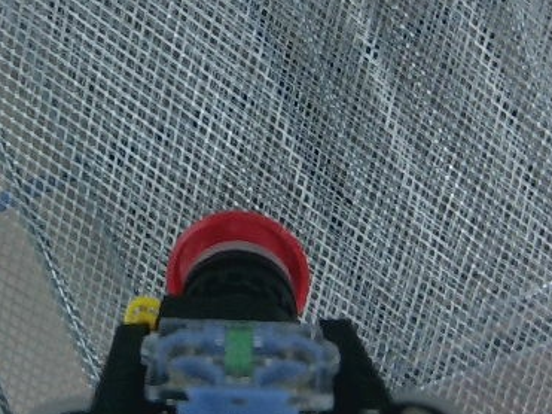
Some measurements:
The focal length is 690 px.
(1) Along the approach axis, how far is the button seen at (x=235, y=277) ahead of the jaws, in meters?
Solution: roughly 0.012 m
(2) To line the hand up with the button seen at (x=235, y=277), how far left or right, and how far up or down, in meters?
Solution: right: 0.002 m / up: 0.016 m
